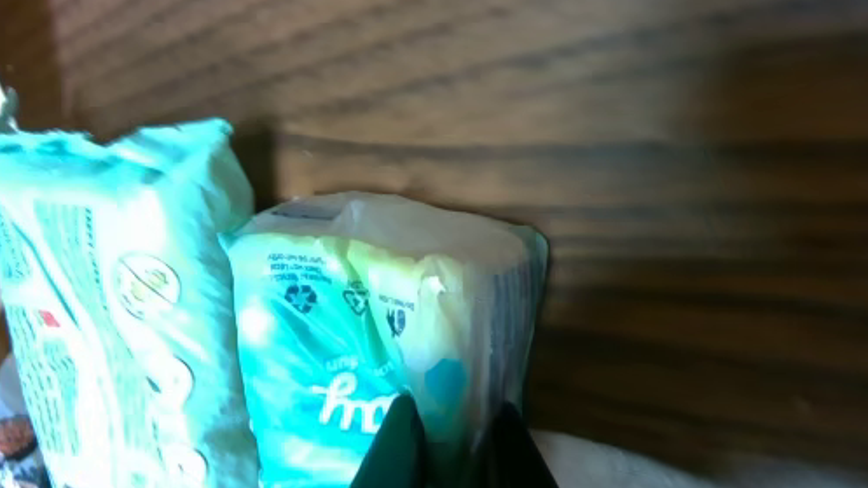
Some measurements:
**For an arm entering from the right edge of the camera's view, which of the teal packet at (105,216) or the tissue packet at (388,284) is first in line?
1: the tissue packet
2: the teal packet**
1: the tissue packet

**Which direction, left or right as seen in the image, should the teal packet at (105,216) be nudged to get it farther from the tissue packet at (388,284)?
1: right
2: left**
2: left

